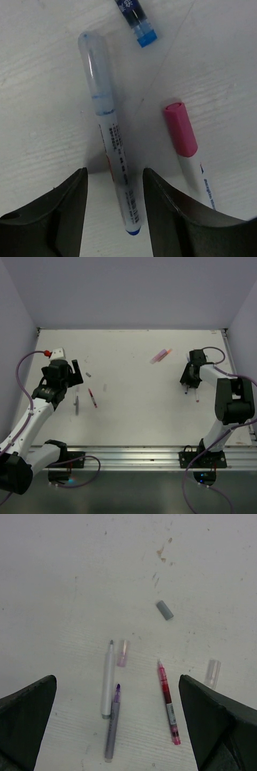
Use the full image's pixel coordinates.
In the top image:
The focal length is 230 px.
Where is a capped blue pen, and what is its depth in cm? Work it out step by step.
Location: (115, 149)
Endpoints: (88, 30), (138, 232)
Size in pixels = √((138 − 88)² + (232 − 30)²) = 208 px
Real size ≈ 13.5 cm
Distance = focal length × real size ÷ size in pixels = 230 × 13.5 ÷ 208 = 14.9 cm
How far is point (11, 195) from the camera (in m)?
0.170
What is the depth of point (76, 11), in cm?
11.7
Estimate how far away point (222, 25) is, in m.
0.114
